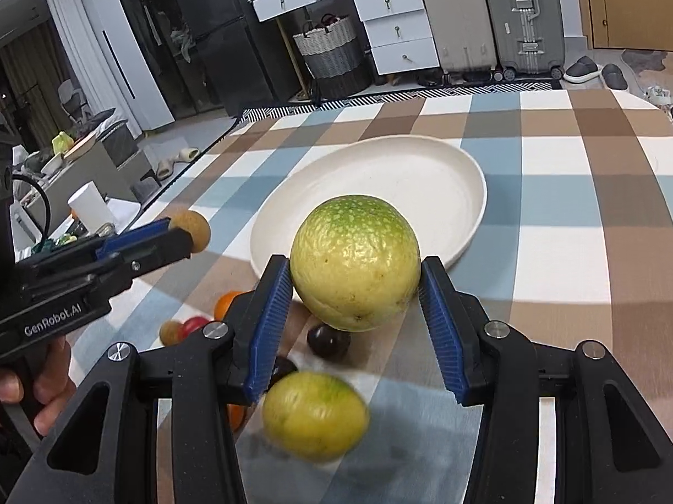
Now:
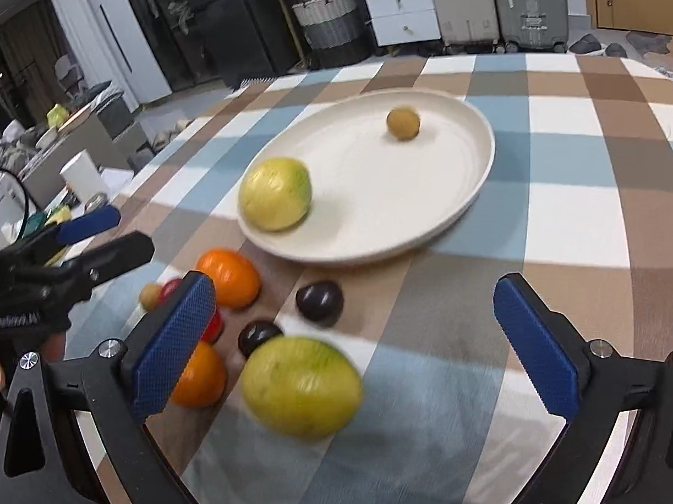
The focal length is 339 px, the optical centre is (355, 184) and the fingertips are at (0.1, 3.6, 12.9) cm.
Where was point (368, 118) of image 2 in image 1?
[370, 163]
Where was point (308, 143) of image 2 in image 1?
[314, 187]
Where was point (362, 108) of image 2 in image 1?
[364, 153]
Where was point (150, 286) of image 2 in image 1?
[169, 322]
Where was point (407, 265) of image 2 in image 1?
[407, 305]
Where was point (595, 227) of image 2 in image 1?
[580, 266]
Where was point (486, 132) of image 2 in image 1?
[479, 177]
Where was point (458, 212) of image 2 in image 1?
[454, 256]
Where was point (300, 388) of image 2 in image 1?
[315, 416]
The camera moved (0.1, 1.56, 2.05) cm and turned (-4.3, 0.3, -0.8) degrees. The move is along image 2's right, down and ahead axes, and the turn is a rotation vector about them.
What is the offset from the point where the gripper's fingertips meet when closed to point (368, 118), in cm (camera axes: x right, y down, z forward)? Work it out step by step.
Match in image 1: (370, 163)
Lens distortion: too large to triangulate
Depth by eye ≈ 32.0 cm
Right of the camera = (x - centre x) × depth / focal length = (368 - 355) × 32.0 / 339 = 1.2 cm
Down from the camera = (y - centre y) × depth / focal length = (118 - 184) × 32.0 / 339 = -6.2 cm
Offset = (right, down, depth) - fingertips = (1.2, -6.2, 32.0) - (0.1, 3.6, 12.9) = (1.1, -9.8, 19.1) cm
Would closing now pinch that exact spot? no
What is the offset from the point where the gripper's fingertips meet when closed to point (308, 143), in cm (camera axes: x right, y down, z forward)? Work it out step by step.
Match in image 1: (314, 187)
Lens distortion: small
Corrected for the turn = (314, 187) rotated by (4.3, -0.3, 0.8) degrees = (312, 161)
Disparity in y = 161 - 143 = 18 px
Pixels from centre = 161 - 184 = -23 px
Depth = (focal length × move down - pixels from centre × move ahead) / disparity = (339 × 1.56 - (-23) × 2.05) / 18 = (528.84 - (-47.15)) / 18 = 575.99 / 18 = 32.0 cm
Right of the camera = (x - centre x) × depth / focal length = (308 - 355) × 32.0 / 339 = -4.4 cm
Down from the camera = (y - centre y) × depth / focal length = (143 - 184) × 32.0 / 339 = -3.9 cm
Offset = (right, down, depth) - fingertips = (-4.4, -3.9, 32.0) - (0.1, 3.6, 12.9) = (-4.5, -7.5, 19.1) cm
Would closing now pinch that exact spot? no
